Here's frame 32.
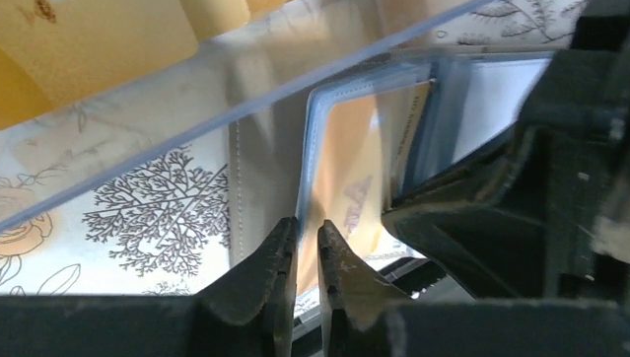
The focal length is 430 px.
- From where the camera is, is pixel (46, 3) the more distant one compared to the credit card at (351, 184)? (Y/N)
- N
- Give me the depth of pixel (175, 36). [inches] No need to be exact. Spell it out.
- Four inches
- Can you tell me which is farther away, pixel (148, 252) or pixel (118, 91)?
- Pixel (148, 252)
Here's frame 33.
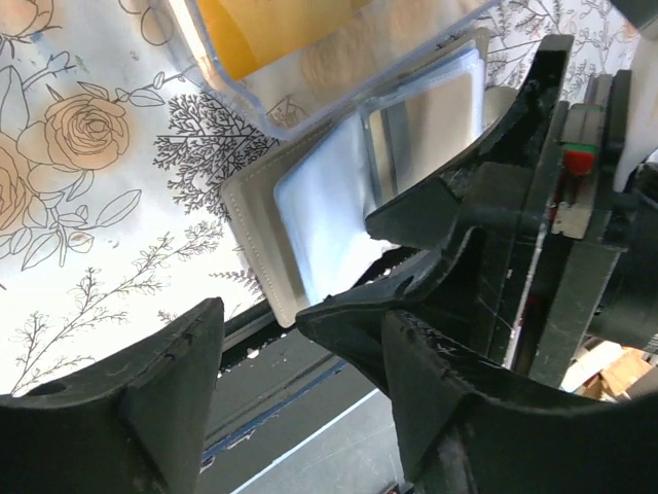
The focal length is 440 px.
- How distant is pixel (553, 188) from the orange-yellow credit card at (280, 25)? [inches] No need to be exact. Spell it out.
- Five inches
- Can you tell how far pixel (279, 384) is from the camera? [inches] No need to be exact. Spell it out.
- Eleven inches
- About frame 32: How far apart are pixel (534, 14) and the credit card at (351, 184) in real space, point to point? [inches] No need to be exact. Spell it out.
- Four inches
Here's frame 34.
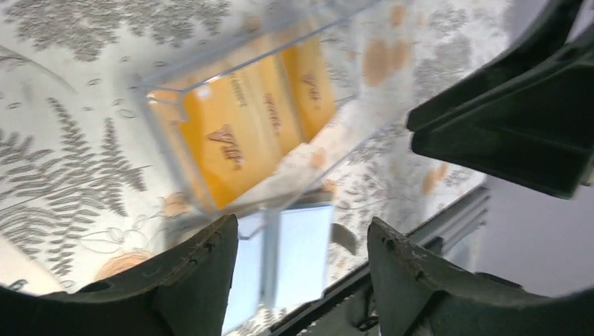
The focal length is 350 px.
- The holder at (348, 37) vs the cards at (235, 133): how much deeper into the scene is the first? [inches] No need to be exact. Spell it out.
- Three inches
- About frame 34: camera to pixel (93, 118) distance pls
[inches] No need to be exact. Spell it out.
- Eight inches
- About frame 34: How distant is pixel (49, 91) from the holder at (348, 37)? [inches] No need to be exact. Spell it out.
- Nine inches
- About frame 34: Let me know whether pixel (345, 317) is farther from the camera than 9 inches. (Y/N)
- Y
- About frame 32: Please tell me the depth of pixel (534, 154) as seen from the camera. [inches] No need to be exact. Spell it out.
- Three inches
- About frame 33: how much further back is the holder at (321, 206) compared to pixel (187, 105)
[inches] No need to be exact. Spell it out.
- Two inches
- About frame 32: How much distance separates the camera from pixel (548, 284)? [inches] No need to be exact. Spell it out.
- Four inches
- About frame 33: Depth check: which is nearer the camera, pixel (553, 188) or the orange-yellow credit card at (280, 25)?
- Pixel (553, 188)
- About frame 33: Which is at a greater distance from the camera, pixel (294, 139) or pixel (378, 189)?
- Pixel (378, 189)
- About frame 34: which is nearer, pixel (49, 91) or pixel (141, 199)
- Pixel (49, 91)
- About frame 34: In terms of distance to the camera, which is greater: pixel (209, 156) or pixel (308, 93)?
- Pixel (308, 93)
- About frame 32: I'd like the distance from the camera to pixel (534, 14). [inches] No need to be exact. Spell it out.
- Seven inches
